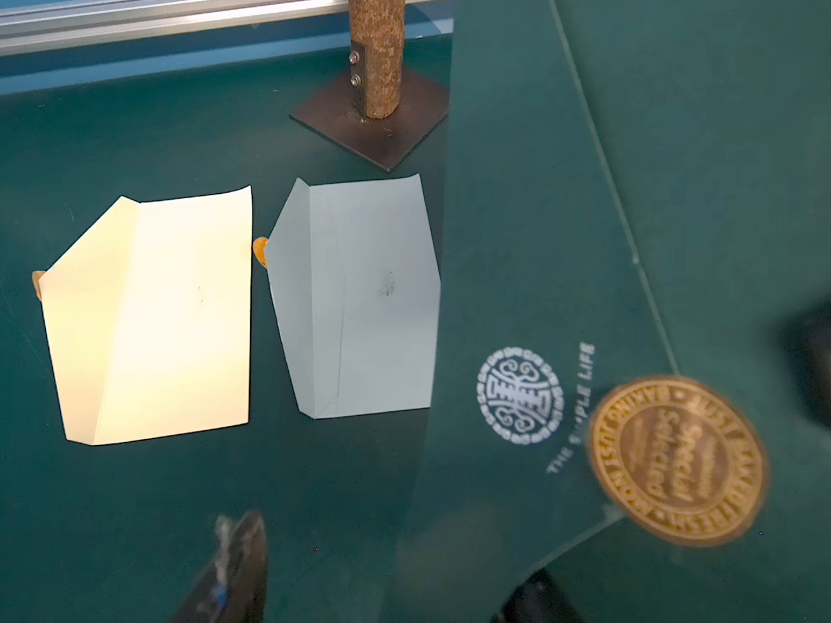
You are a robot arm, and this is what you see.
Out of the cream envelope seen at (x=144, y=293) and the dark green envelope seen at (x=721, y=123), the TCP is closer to the dark green envelope.
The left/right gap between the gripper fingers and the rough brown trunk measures 0.5 cm right.
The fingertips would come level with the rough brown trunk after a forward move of 35.3 cm.
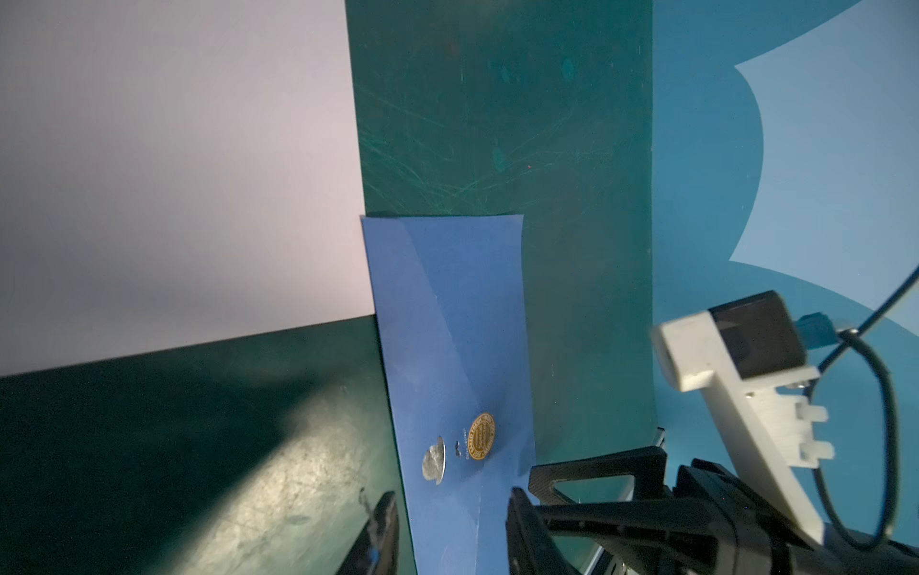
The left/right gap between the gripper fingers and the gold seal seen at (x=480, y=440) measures 1.5 cm right.
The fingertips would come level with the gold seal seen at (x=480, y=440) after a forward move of 7.1 cm.
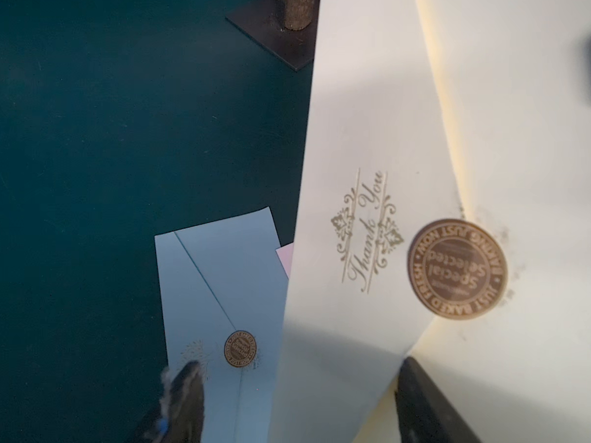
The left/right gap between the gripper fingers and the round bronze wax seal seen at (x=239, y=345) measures 4.8 cm left.
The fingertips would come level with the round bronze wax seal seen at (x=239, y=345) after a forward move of 11.7 cm.
